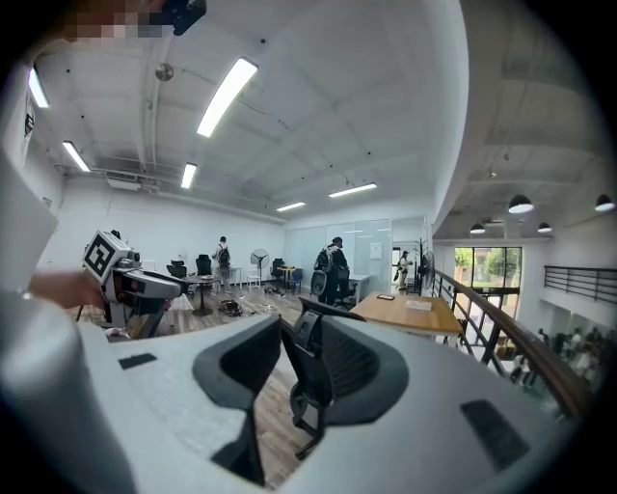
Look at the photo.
[request] Estimate the distance between the camera and pixel 303,127. Tell me briefly.
[reply] Looks like 235cm.
[request] Not the pixel distance, the real one: how far is pixel 213,202 from pixel 418,142? Tell me briefly.
[reply] 541cm or so.
[request] how far is it pixel 260,220 to pixel 320,208
Tell me briefly.
[reply] 242cm or so.
[request] How far off is pixel 260,220 from whoever took this picture? Tell me briefly.
[reply] About 568cm from the camera.
[request] How far do you reckon pixel 303,127 is from pixel 304,227? Tell me briefly.
[reply] roughly 357cm
[request] Checking: how far is pixel 418,142 from my camera right now? Tell me briefly.
[reply] Roughly 218cm.
[request] Depth check: is pixel 320,208 in front of pixel 389,305 from the camera's point of view?
[reply] No.
